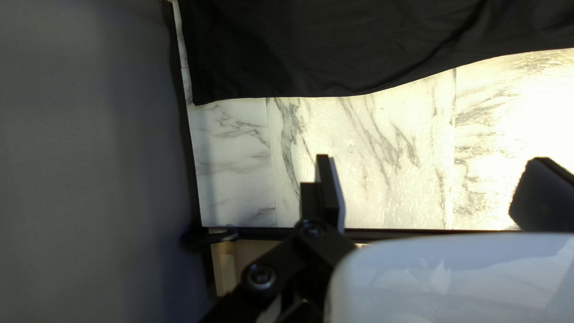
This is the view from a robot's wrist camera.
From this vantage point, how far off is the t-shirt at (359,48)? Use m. 0.518 m
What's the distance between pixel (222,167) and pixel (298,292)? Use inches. 20.9 in
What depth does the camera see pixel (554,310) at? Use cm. 6.1 cm
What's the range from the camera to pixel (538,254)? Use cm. 7.2 cm
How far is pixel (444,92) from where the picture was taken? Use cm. 50.2 cm
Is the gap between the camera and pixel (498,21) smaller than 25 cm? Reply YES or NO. NO
